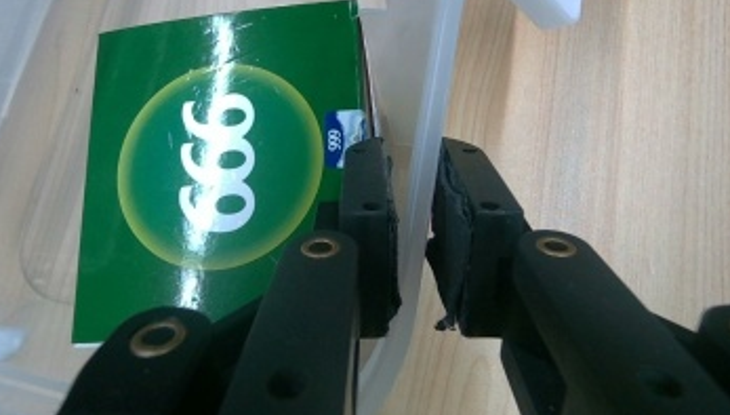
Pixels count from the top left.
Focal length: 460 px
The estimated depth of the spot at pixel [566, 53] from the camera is 19 cm.
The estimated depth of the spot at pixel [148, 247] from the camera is 12 cm.
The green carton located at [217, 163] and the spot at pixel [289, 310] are 7 cm apart.
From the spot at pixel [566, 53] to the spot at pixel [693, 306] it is 11 cm.
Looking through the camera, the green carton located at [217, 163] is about 12 cm away.
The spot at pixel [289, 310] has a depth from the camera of 6 cm.
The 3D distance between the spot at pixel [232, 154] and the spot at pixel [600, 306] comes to 9 cm.
